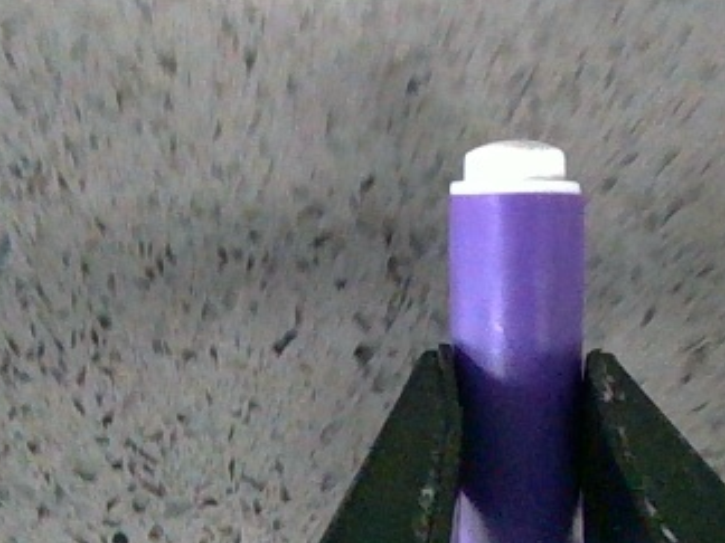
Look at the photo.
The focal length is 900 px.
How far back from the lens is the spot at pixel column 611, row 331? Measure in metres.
~0.126 metres

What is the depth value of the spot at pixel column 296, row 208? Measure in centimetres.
~12.6 centimetres

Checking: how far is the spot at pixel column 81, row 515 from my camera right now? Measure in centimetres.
~12.5 centimetres

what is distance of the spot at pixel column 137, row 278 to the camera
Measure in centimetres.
~12.6 centimetres

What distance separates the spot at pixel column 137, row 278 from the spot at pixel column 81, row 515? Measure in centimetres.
~3.2 centimetres

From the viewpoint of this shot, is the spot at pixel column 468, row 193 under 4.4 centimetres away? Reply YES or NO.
NO

